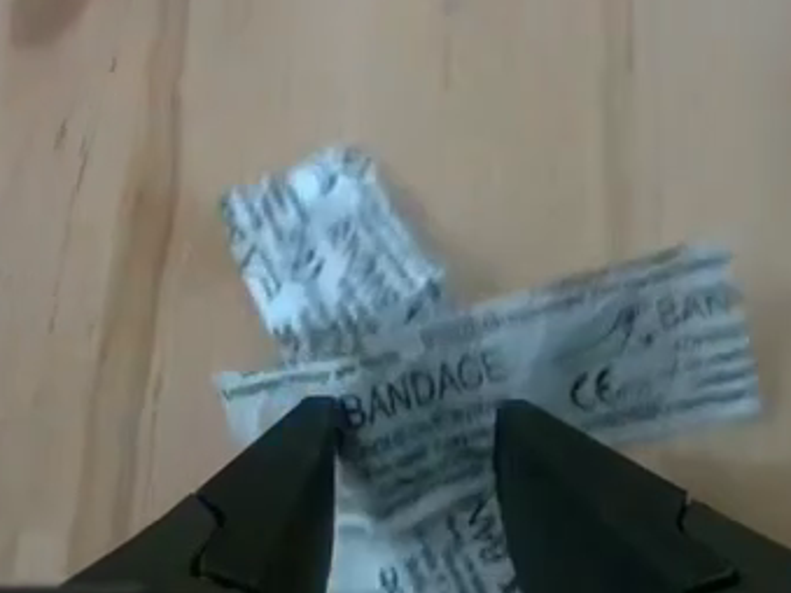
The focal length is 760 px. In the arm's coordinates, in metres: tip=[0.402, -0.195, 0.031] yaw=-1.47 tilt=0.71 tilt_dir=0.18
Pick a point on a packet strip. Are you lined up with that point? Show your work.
Packet strip: pixel (407, 563)
Where the gripper would land if lowered straight down: (413, 444)
Error right in the image ≈ -0.002 m
Error up in the image ≈ -0.017 m
Image right, in the arm's axes = (cos(yaw), sin(yaw)) = (cos(-1.47), sin(-1.47)) = (0.101, -0.995)
Image up, in the arm's axes = (-sin(yaw), cos(yaw)) = (0.995, 0.101)
Move = error right * image right + error up * image up = -0.002 * (0.101, -0.995) + (-0.017) * (0.995, 0.101) = (-0.017, 0.000) m
Target = tip + move = (0.402, -0.195) + (-0.017, 0.000) = (0.385, -0.195) m
Length of the move = sqrt((-0.017)^2 + 0.000^2) = 0.017 m
Lined up (within 0.02 m)? 0.017 < 0.02, so yes
